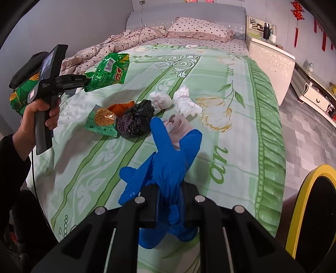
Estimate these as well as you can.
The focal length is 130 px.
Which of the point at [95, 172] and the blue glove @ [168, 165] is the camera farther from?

That's the point at [95, 172].

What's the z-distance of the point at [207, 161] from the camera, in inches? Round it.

About 7 in.

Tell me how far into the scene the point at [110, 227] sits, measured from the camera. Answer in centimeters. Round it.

Roughly 6 cm.

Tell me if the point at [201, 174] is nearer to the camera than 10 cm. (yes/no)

no

